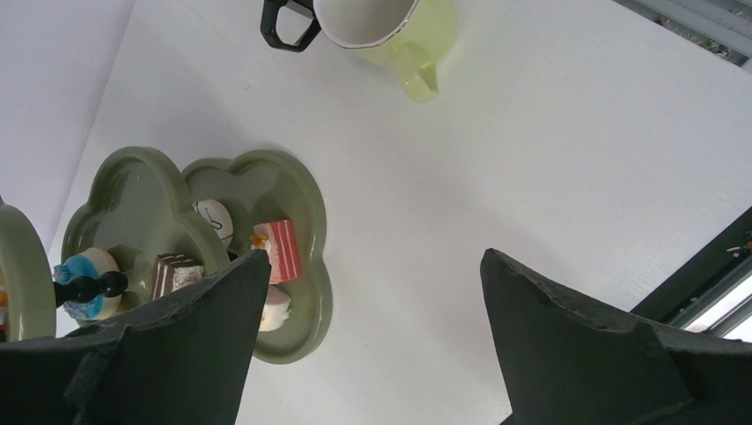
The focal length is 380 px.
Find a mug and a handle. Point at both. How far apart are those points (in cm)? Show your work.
Mug: at (398, 33), depth ≈ 24.5 cm
Handle: at (413, 65), depth ≈ 25.5 cm
Difference in the image plane ≈ 2.0 cm
Depth difference = 25.5 - 24.5 = 1.0 cm
Straight-line distance = √(difference in the image plane² + depth difference²) = √(2.0² + 1.0²) = 2.2 cm
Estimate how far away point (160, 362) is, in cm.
7.3
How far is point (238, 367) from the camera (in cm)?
11.5
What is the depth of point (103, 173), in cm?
36.3
